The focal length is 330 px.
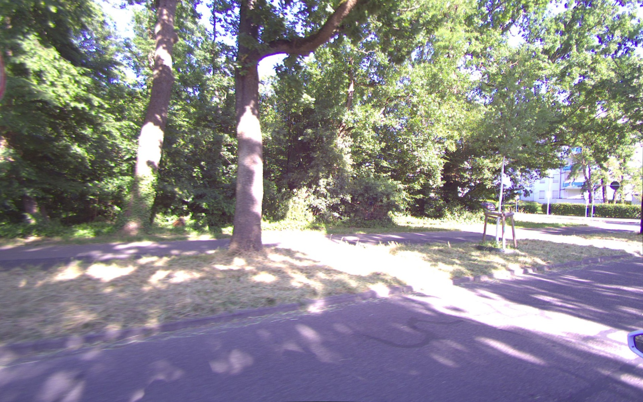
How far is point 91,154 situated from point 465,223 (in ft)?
55.7

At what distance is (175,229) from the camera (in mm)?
10612

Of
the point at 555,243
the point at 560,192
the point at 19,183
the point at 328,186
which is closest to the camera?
the point at 19,183

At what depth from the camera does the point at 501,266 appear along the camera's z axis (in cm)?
739

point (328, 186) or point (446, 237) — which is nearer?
point (446, 237)

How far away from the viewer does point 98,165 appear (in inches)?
515

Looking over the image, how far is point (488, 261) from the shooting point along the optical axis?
759cm

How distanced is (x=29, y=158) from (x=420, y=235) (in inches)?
507

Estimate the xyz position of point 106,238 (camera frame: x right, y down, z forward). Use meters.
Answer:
(-5.68, 0.86, 8.60)

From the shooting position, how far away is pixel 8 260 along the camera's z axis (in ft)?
18.7

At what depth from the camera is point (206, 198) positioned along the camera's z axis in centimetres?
1309

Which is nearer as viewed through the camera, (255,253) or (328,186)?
(255,253)

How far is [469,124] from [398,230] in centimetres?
476

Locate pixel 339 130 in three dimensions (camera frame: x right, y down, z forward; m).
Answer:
(0.82, -3.86, 18.10)

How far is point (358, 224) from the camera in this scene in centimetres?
1486

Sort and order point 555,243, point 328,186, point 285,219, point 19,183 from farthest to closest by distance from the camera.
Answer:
1. point 328,186
2. point 285,219
3. point 555,243
4. point 19,183

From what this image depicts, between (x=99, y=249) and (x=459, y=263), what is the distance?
308 inches

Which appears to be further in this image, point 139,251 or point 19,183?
point 19,183

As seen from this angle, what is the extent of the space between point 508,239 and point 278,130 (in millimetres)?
11121

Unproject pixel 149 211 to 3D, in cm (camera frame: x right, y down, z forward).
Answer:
(-653, 30, 1235)

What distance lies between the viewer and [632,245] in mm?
11522

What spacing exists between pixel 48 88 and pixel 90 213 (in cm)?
682

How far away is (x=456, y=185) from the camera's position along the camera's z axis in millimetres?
23545
